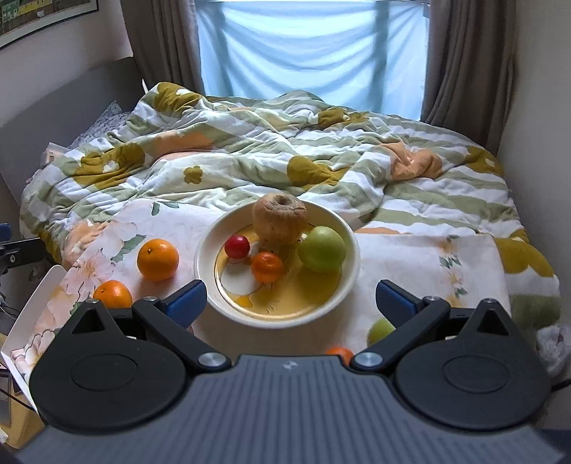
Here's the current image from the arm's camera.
**Question:** Need depth of the green apple at x=322, y=250 from the camera.
**Answer:** approx. 0.297 meters

**Question:** Need depth of the red tomato at x=236, y=247 from the camera.
**Answer:** approx. 0.329 meters

**Question:** Need depth of the bowl from the camera.
**Answer:** approx. 0.374 meters

